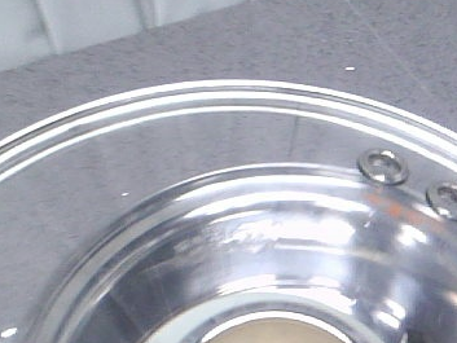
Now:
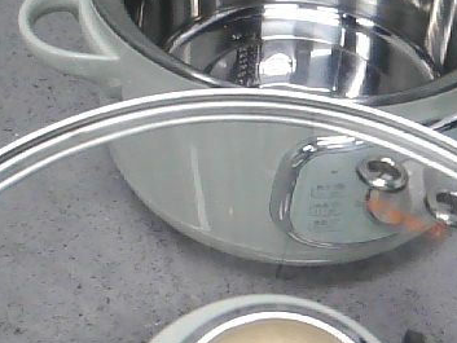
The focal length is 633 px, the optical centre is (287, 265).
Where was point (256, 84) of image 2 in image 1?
out of view
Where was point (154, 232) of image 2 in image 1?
out of view
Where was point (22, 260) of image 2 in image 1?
out of view
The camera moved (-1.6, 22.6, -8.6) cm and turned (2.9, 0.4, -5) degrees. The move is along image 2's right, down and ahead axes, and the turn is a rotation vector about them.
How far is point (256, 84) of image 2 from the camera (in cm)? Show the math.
Match in image 1: out of view, so can't triangulate
Depth: about 44.2 cm
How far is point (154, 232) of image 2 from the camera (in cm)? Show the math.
Match in image 1: out of view, so can't triangulate
Depth: about 39.8 cm
